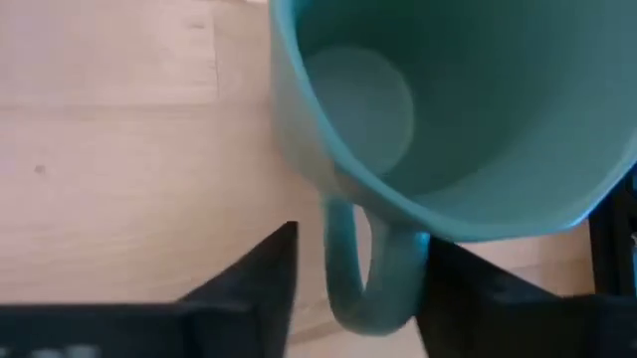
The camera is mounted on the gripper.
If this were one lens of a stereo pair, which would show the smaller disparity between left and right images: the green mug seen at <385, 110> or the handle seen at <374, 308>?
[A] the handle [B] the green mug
[B]
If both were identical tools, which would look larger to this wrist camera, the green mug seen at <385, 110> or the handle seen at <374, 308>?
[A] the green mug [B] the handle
[B]
